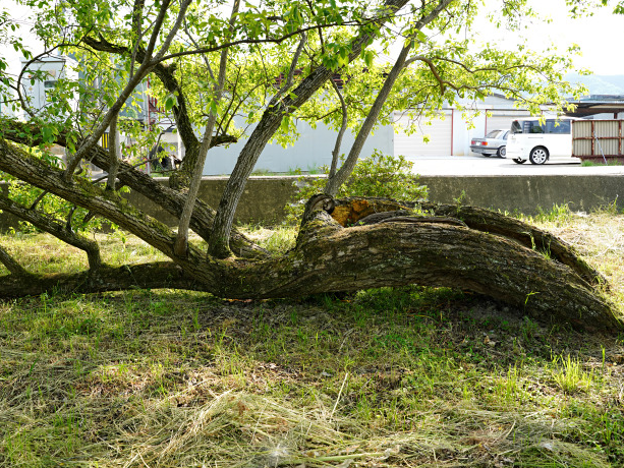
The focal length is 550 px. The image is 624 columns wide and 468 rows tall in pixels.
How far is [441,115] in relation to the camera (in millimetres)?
7284

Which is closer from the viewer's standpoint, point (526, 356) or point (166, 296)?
point (526, 356)

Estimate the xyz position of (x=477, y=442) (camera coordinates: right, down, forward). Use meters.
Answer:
(0.79, 1.00, 2.65)

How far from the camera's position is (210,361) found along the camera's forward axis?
354cm

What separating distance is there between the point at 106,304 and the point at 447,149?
1125 inches

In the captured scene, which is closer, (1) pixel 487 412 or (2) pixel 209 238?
(1) pixel 487 412

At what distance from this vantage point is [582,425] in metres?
2.73

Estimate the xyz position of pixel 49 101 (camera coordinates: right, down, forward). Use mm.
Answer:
(-2009, -1016, 4138)

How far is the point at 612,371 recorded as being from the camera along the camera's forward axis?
3.30 metres

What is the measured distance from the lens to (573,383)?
3096 mm

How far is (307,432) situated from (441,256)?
1952 mm

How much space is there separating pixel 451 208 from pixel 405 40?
182 cm

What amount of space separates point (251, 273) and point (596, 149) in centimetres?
1916

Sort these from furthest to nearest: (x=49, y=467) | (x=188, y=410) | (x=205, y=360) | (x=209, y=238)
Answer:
(x=209, y=238) → (x=205, y=360) → (x=188, y=410) → (x=49, y=467)

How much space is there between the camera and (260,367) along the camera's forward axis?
3.47m

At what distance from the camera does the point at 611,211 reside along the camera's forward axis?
8.81 metres

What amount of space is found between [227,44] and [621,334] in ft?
10.6

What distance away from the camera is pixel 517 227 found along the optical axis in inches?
201

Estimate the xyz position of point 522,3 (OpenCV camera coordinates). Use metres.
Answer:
(2.57, -2.82, 6.76)

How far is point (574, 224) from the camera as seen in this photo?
7.77 metres

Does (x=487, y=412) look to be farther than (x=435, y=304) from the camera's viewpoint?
No

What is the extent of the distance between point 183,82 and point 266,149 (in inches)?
434

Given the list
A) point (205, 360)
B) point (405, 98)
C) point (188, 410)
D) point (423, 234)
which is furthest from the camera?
point (405, 98)
